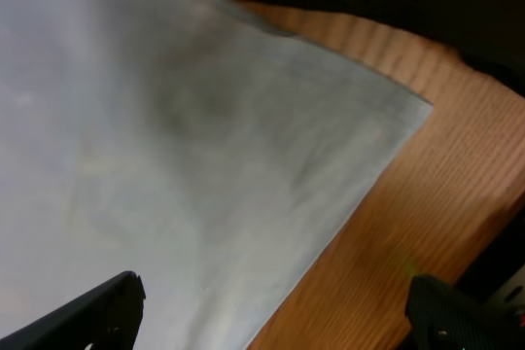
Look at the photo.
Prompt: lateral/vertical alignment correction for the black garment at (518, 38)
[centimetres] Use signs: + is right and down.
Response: [9.6, -6.9]

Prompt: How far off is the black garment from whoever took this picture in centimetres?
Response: 12.4

